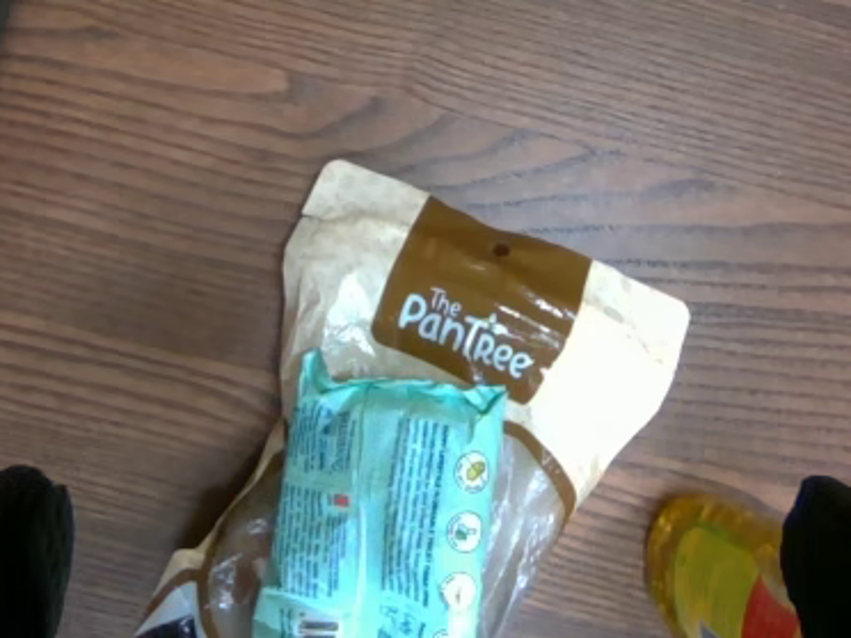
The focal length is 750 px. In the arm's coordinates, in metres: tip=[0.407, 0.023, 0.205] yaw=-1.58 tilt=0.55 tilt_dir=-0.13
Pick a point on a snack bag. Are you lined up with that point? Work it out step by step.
Snack bag: at (428, 296)
Going straight down, the gripper lands at: (375, 392)
Error right in the picture ≈ 0.020 m
Error up in the picture ≈ 0.032 m
Picture right, in the arm's axes = (cos(yaw), sin(yaw)) = (cos(-1.58), sin(-1.58)) = (-0.009, -1.000)
Picture up, in the arm's axes = (-sin(yaw), cos(yaw)) = (1.000, -0.009)
Move = error right × picture right + error up × picture up = 0.020 × (-0.009, -1.000) + 0.032 × (1.000, -0.009) = (0.032, -0.020) m
Target = tip + move = (0.407, 0.023) + (0.032, -0.020) = (0.439, 0.003) m
Length of the move = √(0.032² + (-0.020)²) = 0.038 m
Lined up (within 0.02 m)? 0.038 ≥ 0.02, so no
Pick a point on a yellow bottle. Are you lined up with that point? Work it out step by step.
Yellow bottle: at (714, 575)
Going straight down, the gripper lands at: (375, 392)
Error right in the picture ≈ 0.118 m
Error up in the picture ≈ -0.062 m
Picture right, in the arm's axes = (cos(yaw), sin(yaw)) = (cos(-1.58), sin(-1.58)) = (-0.009, -1.000)
Picture up, in the arm's axes = (-sin(yaw), cos(yaw)) = (1.000, -0.009)
Move = error right × picture right + error up × picture up = 0.118 × (-0.009, -1.000) + (-0.062) × (1.000, -0.009) = (-0.063, -0.117) m
Target = tip + move = (0.407, 0.023) + (-0.063, -0.117) = (0.344, -0.094) m
Length of the move = √((-0.063)² + (-0.117)²) = 0.133 m
Lined up (within 0.02 m)? 0.133 ≥ 0.02, so no
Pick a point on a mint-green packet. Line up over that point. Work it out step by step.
Mint-green packet: at (383, 533)
Going straight down, the gripper lands at: (375, 392)
Error right in the picture ≈ 0.003 m
Error up in the picture ≈ -0.046 m
Picture right, in the arm's axes = (cos(yaw), sin(yaw)) = (cos(-1.58), sin(-1.58)) = (-0.009, -1.000)
Picture up, in the arm's axes = (-sin(yaw), cos(yaw)) = (1.000, -0.009)
Move = error right × picture right + error up × picture up = 0.003 × (-0.009, -1.000) + (-0.046) × (1.000, -0.009) = (-0.046, -0.003) m
Target = tip + move = (0.407, 0.023) + (-0.046, -0.003) = (0.361, 0.020) m
Length of the move = √((-0.046)² + (-0.003)²) = 0.046 m
Lined up to begin with (within 0.02 m)? 0.046 ≥ 0.02, so no
